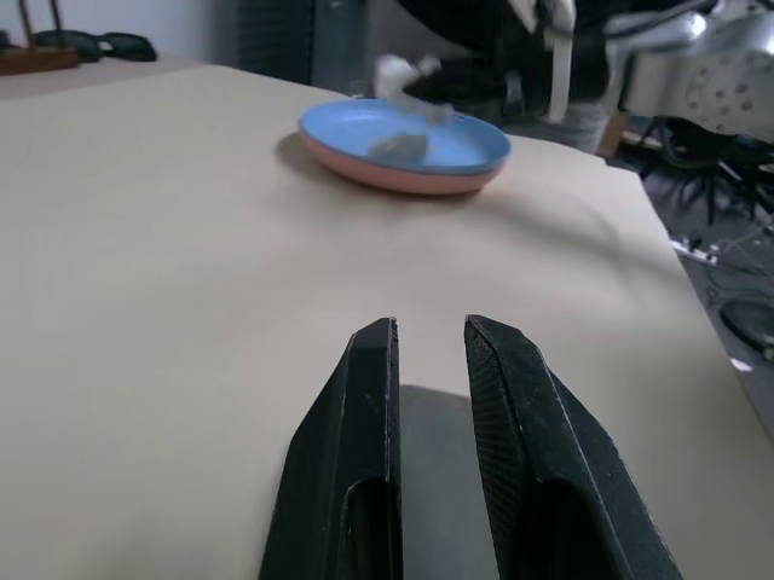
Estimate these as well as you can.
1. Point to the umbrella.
I can't tell, because I don't see any umbrella.
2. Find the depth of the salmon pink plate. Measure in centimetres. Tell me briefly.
36.4 centimetres, roughly.
